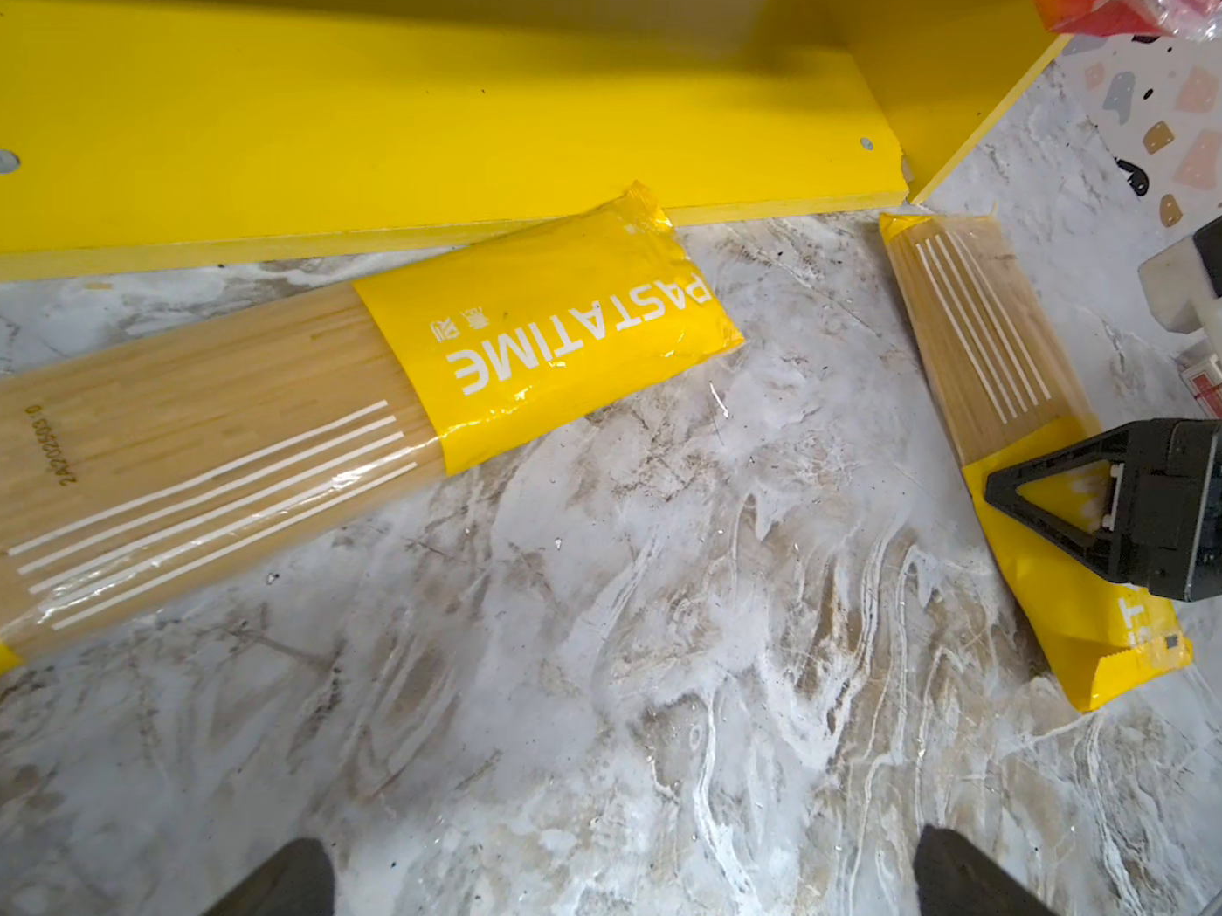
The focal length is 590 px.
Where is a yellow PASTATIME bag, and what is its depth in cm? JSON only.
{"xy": [529, 327], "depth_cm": 23.0}
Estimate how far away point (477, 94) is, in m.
0.283
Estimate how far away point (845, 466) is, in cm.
30.6
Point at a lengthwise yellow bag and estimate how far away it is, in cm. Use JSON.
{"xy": [996, 360], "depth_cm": 32.3}
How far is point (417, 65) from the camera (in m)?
0.276
